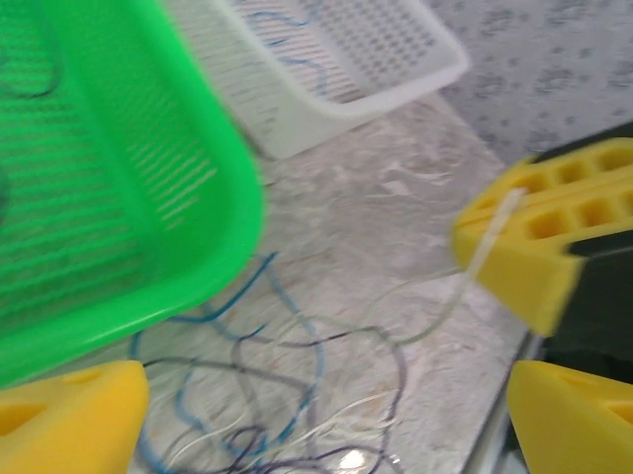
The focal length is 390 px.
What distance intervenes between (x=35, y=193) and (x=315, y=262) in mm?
196

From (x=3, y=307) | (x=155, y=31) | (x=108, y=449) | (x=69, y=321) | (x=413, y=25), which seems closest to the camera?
(x=108, y=449)

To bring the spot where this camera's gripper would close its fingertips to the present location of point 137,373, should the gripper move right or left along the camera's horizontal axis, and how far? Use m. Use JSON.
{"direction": "left", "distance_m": 0.044}

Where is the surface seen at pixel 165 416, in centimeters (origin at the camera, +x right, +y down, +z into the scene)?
(-8.8, 10.1, 21.8)

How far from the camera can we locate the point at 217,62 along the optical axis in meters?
0.313

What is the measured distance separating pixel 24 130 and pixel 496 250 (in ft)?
0.966

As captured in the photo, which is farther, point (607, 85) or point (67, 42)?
point (607, 85)

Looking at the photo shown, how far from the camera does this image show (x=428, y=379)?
314mm

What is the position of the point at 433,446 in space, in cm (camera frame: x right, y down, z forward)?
(8.3, 15.6, 28.6)

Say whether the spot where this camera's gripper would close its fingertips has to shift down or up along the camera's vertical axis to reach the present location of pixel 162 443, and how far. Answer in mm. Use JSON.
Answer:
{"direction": "down", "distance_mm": 79}

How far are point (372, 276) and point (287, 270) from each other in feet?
0.263

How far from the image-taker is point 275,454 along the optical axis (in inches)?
9.23

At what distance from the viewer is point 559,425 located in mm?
75

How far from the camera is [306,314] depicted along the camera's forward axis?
0.291 m

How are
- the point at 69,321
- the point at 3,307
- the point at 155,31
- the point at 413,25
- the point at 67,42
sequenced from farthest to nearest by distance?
the point at 413,25 → the point at 67,42 → the point at 155,31 → the point at 3,307 → the point at 69,321

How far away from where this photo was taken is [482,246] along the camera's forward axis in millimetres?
118

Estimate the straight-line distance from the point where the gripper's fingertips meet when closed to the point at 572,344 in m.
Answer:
0.079

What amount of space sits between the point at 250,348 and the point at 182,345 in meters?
0.044

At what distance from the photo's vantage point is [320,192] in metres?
0.360

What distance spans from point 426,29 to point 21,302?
43.2 cm

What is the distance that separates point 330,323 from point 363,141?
21.8 cm

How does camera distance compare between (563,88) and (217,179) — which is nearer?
(217,179)

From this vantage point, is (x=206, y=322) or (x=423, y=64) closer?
(x=206, y=322)

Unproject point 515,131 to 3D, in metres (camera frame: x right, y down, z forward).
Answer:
(0.300, -0.163, 0.594)

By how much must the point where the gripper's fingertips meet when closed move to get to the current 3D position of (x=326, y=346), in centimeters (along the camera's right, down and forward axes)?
(0.3, 4.5, 19.3)

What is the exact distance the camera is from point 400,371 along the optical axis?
30.5 centimetres

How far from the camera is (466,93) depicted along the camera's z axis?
24.16 inches
